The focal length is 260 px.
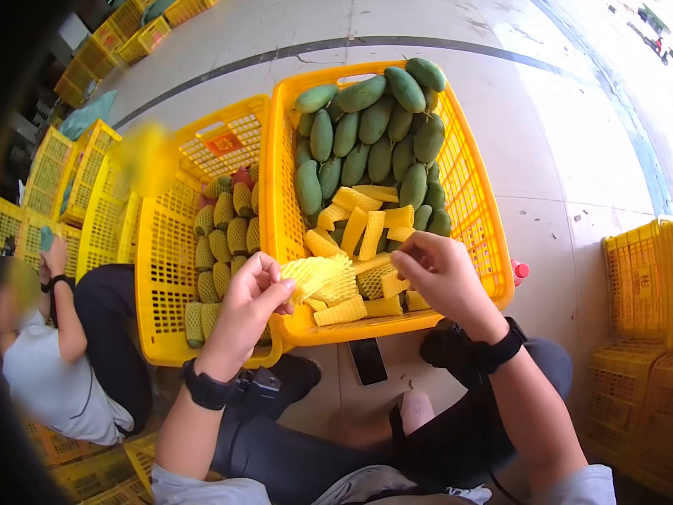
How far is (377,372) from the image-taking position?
2.116 ft

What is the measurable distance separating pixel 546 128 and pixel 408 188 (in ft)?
2.31

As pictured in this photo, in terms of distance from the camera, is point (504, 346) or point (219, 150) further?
point (219, 150)

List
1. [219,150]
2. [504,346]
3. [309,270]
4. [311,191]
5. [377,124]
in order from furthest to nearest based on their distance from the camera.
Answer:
[219,150] > [311,191] > [377,124] > [309,270] > [504,346]

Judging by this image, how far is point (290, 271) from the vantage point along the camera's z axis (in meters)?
0.26

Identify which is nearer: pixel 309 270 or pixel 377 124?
pixel 309 270

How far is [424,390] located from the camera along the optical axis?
609 mm

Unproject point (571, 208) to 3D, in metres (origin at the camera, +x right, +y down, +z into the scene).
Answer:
(0.813, -0.169, 0.618)

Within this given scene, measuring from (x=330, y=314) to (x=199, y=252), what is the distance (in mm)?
490

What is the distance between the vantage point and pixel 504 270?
370 mm

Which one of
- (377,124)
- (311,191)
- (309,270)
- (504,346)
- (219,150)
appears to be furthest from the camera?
(219,150)

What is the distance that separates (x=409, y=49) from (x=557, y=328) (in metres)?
1.25

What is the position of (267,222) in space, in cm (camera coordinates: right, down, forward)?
(-12.5, -5.4, 45.3)

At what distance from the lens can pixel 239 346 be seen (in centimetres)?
20.8

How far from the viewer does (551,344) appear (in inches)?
9.00

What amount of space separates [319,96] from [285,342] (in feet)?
1.70

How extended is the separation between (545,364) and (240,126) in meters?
0.80

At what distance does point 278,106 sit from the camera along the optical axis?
1.691 ft

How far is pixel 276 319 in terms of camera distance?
409 mm

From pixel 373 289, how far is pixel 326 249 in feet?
0.46

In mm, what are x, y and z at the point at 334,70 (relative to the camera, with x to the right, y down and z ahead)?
(-24, -446, 526)

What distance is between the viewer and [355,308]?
55.7cm

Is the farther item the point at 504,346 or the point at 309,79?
the point at 309,79
